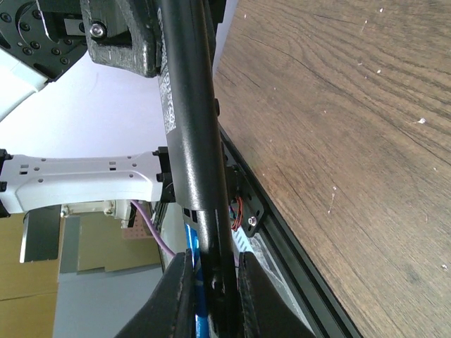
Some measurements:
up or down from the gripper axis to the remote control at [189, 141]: Up
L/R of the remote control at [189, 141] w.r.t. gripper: Left
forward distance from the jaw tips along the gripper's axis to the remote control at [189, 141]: 0.5 cm
